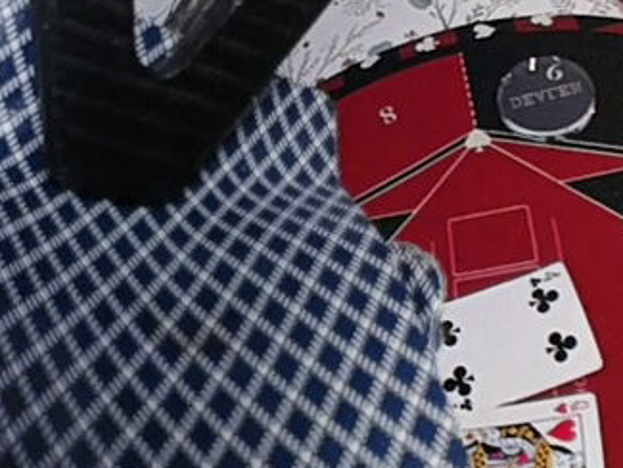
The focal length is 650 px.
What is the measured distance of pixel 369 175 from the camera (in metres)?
0.40

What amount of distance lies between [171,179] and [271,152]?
0.067 feet

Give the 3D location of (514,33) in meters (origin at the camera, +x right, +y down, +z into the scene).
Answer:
(0.140, -0.130, 0.414)

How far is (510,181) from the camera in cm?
36.0

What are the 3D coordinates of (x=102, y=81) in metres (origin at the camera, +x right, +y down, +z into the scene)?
(-0.021, -0.016, 0.064)

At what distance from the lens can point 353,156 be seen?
0.41m

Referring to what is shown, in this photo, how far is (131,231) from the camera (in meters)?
0.07

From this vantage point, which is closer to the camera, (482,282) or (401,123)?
(482,282)

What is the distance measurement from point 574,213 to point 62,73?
0.32 meters

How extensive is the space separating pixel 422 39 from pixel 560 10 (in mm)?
101

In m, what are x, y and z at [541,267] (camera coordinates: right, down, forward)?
(0.120, 0.019, 0.328)

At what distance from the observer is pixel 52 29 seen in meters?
0.06

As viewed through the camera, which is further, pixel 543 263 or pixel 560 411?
pixel 543 263

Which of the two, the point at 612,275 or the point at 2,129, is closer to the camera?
the point at 2,129

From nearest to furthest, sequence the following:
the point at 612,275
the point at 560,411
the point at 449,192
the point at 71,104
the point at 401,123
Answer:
1. the point at 71,104
2. the point at 560,411
3. the point at 612,275
4. the point at 449,192
5. the point at 401,123

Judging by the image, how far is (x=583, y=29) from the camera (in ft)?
1.29

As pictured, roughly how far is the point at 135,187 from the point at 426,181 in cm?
32.3

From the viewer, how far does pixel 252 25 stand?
6.9cm

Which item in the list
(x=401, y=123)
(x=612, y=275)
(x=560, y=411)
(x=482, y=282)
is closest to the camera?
(x=560, y=411)

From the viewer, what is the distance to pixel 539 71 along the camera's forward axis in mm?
384

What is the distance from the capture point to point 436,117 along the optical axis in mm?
402
